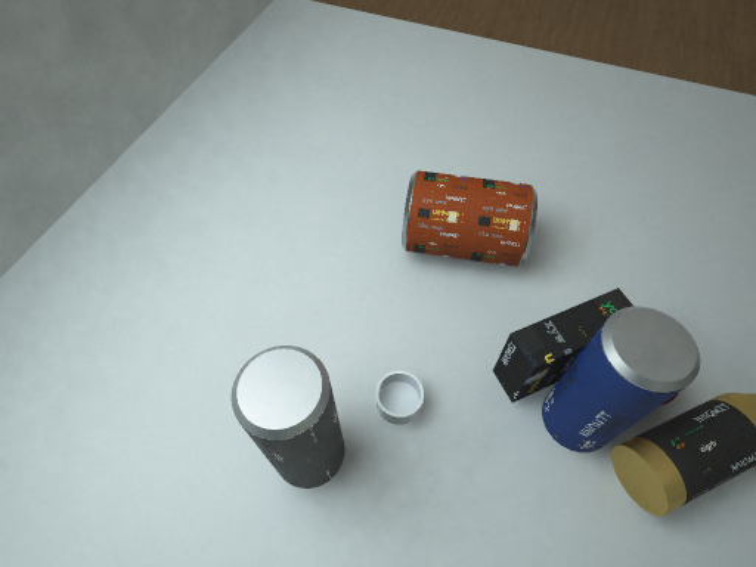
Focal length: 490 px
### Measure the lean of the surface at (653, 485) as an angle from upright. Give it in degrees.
1 deg

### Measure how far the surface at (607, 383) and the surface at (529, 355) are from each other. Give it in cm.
6.5 cm

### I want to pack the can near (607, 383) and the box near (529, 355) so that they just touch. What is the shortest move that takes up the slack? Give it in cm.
0.4 cm

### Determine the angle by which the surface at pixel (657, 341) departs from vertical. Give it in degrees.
90 deg

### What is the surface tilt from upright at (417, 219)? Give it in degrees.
39 deg

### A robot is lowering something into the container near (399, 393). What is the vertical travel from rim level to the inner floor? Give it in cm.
1.6 cm

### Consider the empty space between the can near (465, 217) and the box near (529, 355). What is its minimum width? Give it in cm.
6.8 cm

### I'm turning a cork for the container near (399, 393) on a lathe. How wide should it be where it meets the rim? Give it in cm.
3.3 cm

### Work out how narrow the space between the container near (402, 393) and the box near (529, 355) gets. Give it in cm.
6.4 cm

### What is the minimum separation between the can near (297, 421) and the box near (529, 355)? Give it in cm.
13.4 cm

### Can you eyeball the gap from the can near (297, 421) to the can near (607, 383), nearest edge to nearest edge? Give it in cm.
15.4 cm

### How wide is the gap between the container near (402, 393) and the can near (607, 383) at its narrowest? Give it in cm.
9.3 cm

